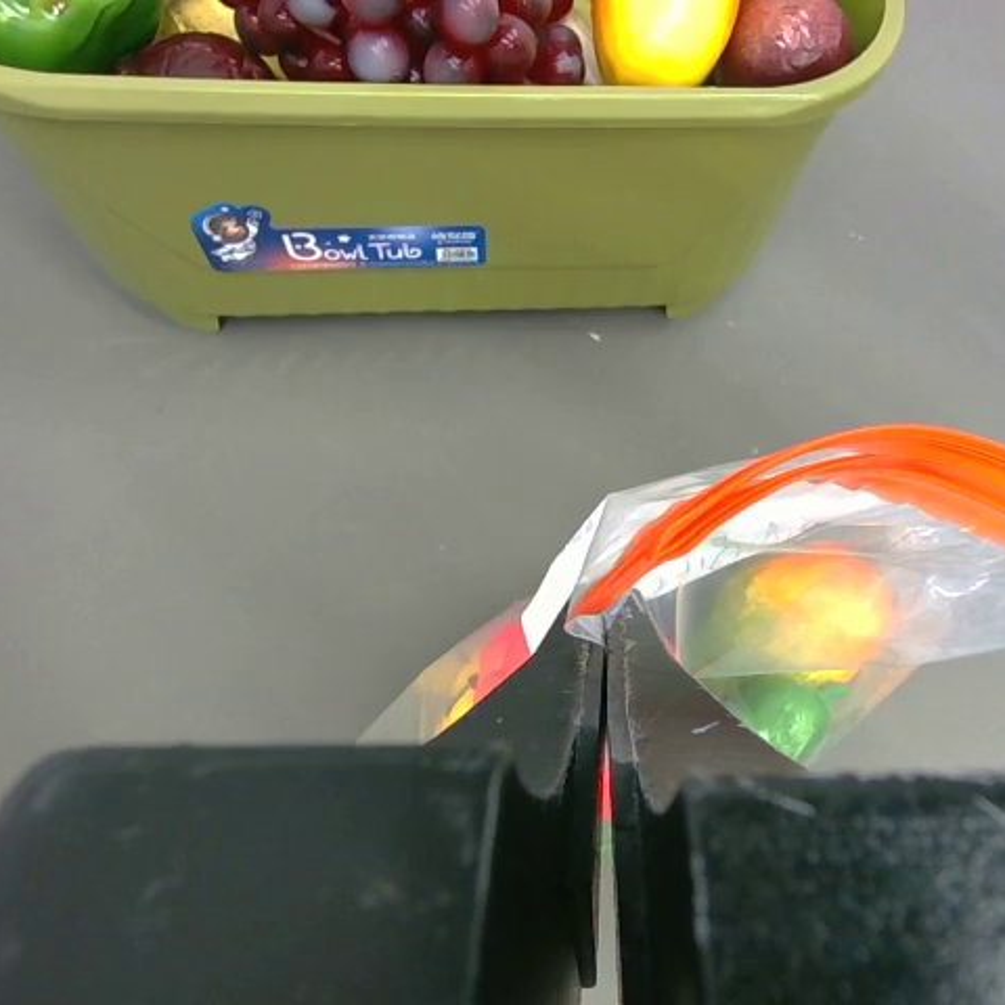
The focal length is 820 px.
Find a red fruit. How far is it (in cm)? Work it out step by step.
Position in the image: (444, 63)
Edges: (423, 62), (482, 62)
Span in pixels = 482 − 423 = 59 px
Real span ≈ 2.0 cm
Distance from the camera = focal length × real span ÷ span in pixels = 820 × 2.0 ÷ 59 = 27.8 cm
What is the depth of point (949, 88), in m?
0.56
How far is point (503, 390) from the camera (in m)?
0.43
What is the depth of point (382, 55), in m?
0.27
